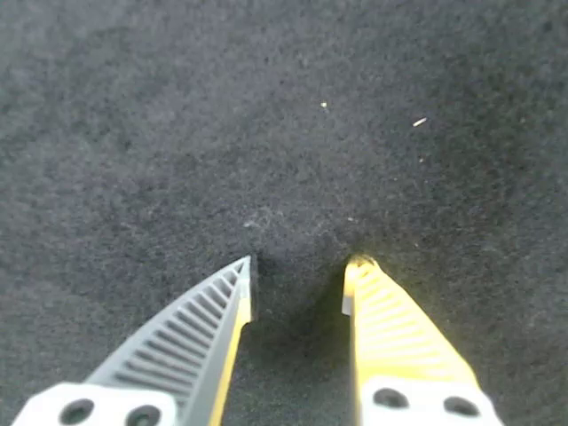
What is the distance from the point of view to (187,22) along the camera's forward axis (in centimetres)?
9.0

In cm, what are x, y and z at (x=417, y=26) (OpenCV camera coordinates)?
(3.2, -4.0, 9.0)

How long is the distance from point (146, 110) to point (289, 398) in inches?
4.08

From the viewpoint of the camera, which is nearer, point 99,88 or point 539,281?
point 99,88

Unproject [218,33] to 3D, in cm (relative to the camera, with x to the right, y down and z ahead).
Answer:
(-1.2, -3.9, 9.1)

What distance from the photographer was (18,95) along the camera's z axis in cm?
9.6

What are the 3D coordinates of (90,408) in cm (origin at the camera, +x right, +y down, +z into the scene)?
(-3.2, 3.5, 7.1)

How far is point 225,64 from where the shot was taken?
0.093 m

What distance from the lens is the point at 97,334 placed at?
126 millimetres

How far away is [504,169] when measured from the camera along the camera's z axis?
10.4 cm

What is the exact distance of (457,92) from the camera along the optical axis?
3.78 inches

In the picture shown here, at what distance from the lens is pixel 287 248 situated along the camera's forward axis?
0.114m

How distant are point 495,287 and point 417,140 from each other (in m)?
0.052

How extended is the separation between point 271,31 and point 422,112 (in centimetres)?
4.1

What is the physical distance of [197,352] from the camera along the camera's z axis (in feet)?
0.288

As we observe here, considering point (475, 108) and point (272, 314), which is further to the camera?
point (272, 314)

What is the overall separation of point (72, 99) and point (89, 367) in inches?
3.40

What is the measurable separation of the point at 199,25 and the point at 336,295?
0.267 ft

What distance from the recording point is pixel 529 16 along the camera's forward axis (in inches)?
3.51

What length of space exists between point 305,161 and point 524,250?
6.7 centimetres

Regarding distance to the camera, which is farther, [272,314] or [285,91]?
[272,314]
